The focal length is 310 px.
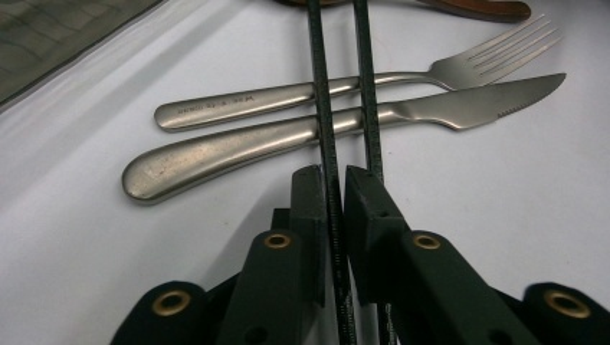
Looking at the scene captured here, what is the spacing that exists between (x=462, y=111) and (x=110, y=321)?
0.16 m

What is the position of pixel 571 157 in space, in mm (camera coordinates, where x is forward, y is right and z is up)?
(149, 128, 7)

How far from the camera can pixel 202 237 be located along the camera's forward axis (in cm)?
10.3

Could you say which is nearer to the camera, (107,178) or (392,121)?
(107,178)

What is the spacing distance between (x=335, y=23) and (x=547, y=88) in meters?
0.12

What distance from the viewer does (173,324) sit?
0.168 feet

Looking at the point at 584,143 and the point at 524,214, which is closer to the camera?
the point at 524,214

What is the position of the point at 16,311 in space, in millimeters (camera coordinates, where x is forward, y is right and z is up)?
(86, -80, -38)

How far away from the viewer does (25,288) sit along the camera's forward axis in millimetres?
89

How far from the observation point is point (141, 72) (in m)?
0.13

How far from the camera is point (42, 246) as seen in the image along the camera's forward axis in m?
0.10

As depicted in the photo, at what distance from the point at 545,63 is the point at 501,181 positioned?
0.10 metres

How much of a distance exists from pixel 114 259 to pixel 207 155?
44 mm

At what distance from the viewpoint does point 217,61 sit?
0.14m

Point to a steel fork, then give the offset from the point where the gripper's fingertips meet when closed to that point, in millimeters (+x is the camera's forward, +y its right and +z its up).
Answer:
[288,92], offset (21, -17, 42)

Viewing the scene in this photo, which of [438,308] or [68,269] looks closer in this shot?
[438,308]

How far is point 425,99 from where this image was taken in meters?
0.14

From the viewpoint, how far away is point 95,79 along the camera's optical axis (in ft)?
0.42
